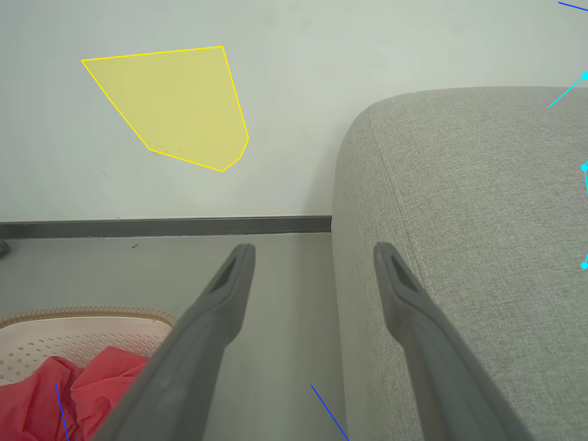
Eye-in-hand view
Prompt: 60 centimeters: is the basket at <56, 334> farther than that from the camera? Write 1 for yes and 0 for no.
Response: 0

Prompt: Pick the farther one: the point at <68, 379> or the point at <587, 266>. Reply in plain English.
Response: Of the two, the point at <68, 379> and the point at <587, 266>, the farther is the point at <68, 379>.

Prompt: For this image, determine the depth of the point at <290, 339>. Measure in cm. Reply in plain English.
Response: Relative to the camera, the point at <290, 339> sits at a depth of 50.3 centimeters.

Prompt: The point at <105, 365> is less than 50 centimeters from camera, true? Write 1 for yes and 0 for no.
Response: 1

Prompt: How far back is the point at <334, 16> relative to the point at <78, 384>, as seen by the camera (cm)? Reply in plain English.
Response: The point at <334, 16> is farther from the camera than the point at <78, 384> by 8.0 centimeters.

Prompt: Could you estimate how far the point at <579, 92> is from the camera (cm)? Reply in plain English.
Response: From the viewpoint of this photo, the point at <579, 92> is 32.3 centimeters away.

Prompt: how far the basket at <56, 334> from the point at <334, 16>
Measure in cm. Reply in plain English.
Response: From the basket at <56, 334> to the point at <334, 16> it is 56.7 centimeters.

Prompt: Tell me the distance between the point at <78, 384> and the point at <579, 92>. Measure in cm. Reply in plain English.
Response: The straight-line distance between the point at <78, 384> and the point at <579, 92> is 66.2 centimeters.

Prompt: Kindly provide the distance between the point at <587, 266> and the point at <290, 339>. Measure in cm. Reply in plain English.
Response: The estimated distance from the point at <290, 339> to the point at <587, 266> is 43.6 centimeters.

